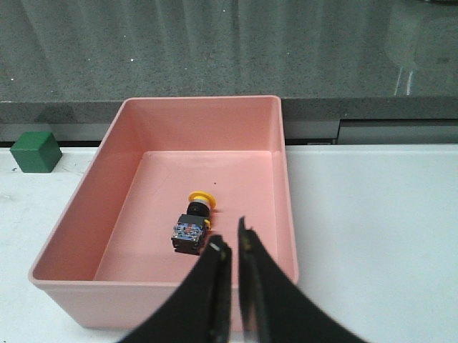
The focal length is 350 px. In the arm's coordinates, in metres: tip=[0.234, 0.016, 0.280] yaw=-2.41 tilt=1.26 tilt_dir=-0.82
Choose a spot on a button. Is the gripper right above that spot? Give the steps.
Button: at (192, 227)
Spot straight below the gripper: (235, 259)
Gap right in the image ≈ -0.065 m
Gap up in the image ≈ 0.220 m
Image right, in the arm's axes = (cos(yaw), sin(yaw)) = (cos(-2.41), sin(-2.41)) = (-0.744, -0.668)
Image up, in the arm's axes = (-sin(yaw), cos(yaw)) = (0.668, -0.744)
Move = gap right * image right + gap up * image up = -0.065 * (-0.744, -0.668) + 0.220 * (0.668, -0.744) = (0.195, -0.120) m
Goal = tip + move = (0.234, 0.016) + (0.195, -0.120) = (0.429, -0.104) m
Length of the move = sqrt(0.195^2 + (-0.120)^2) = 0.229 m
Lined up (within 0.02 m)? 0.229 >= 0.02, so no
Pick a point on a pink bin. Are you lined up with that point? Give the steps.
Pink bin: at (200, 101)
Spot straight below the gripper: (235, 259)
Gap right in the image ≈ -0.055 m
Gap up in the image ≈ 0.410 m
Image right, in the arm's axes = (cos(yaw), sin(yaw)) = (cos(-2.41), sin(-2.41)) = (-0.744, -0.668)
Image up, in the arm's axes = (-sin(yaw), cos(yaw)) = (0.668, -0.744)
Move = gap right * image right + gap up * image up = -0.055 * (-0.744, -0.668) + 0.410 * (0.668, -0.744) = (0.315, -0.268) m
Goal = tip + move = (0.234, 0.016) + (0.315, -0.268) = (0.549, -0.252) m
Length of the move = sqrt(0.315^2 + (-0.268)^2) = 0.414 m
Lined up (within 0.02 m)? 0.414 >= 0.02, so no
